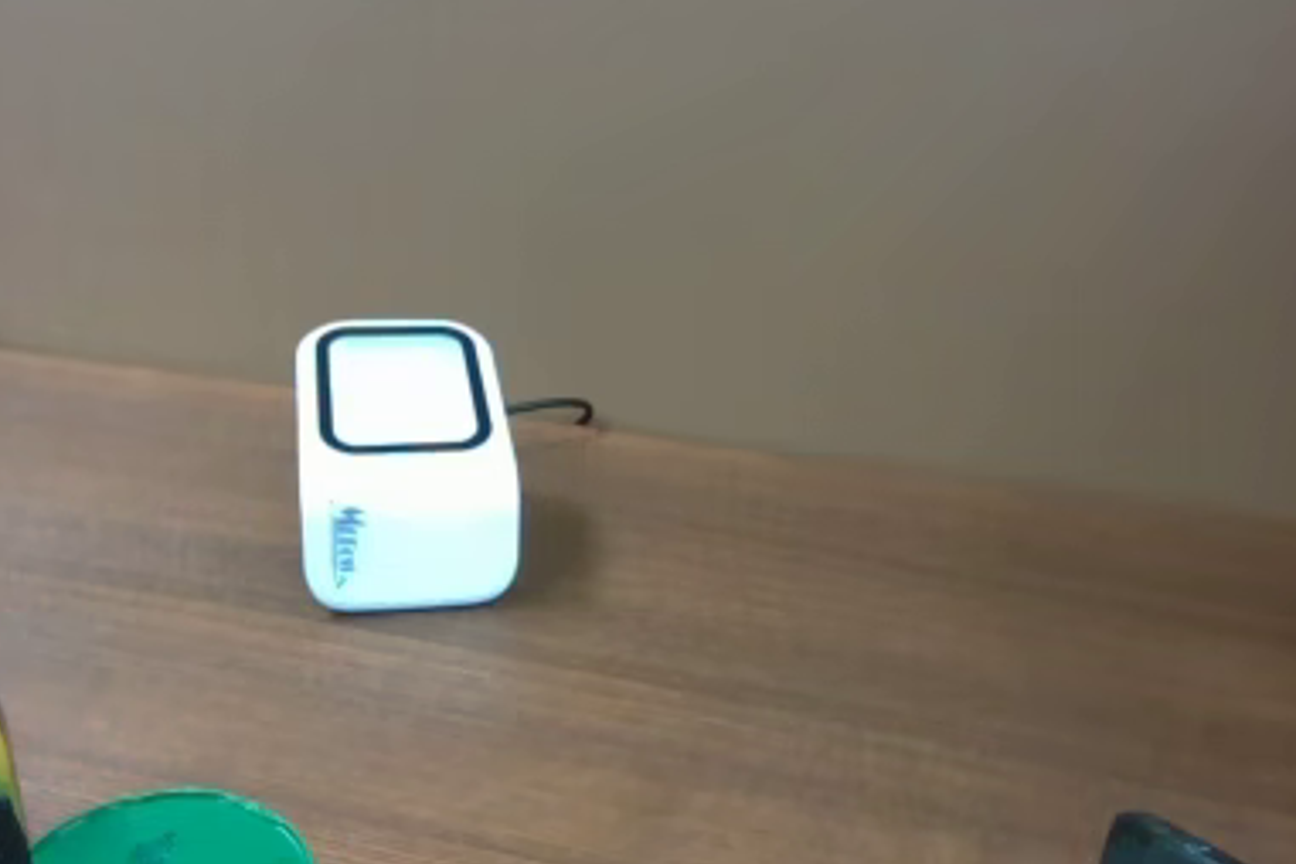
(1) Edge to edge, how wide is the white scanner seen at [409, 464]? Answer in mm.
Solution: Around 87 mm across.
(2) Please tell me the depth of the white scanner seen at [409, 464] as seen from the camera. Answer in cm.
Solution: About 44.8 cm from the camera.
